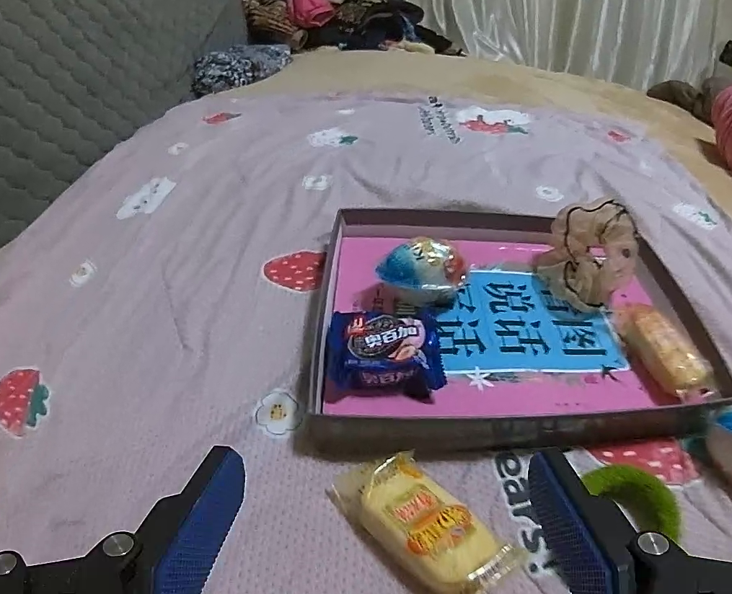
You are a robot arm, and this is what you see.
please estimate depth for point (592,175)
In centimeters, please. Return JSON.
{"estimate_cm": 54.0}
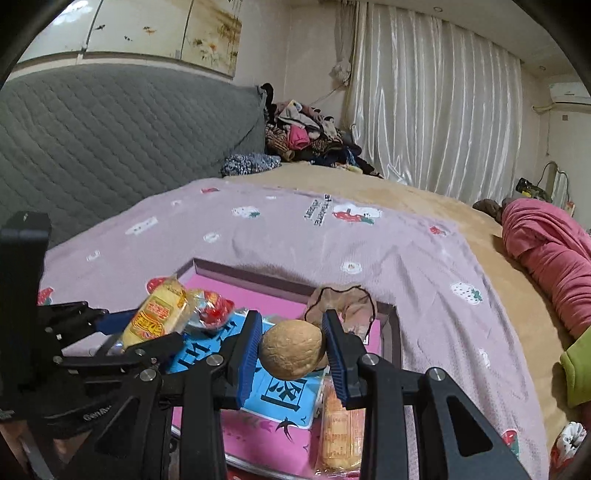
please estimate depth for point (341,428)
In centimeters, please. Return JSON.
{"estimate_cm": 14.2}
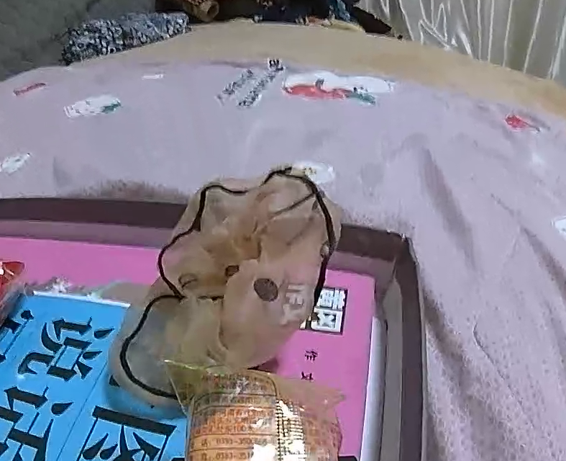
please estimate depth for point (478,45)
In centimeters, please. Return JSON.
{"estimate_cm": 202.7}
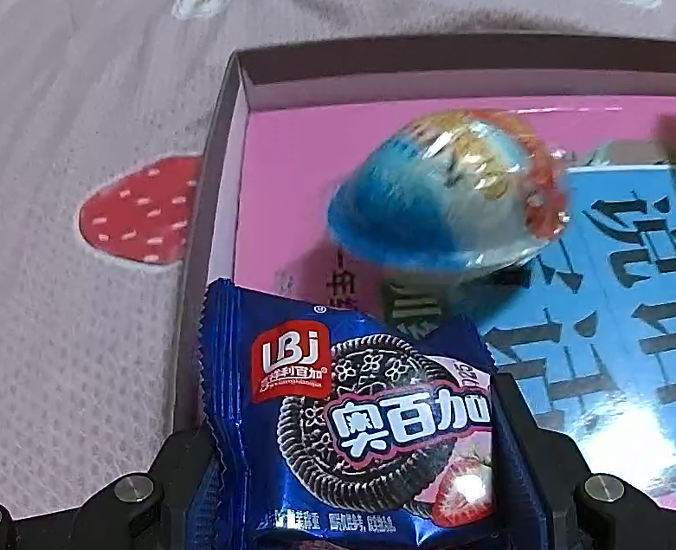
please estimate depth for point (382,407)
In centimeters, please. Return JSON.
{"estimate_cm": 10.2}
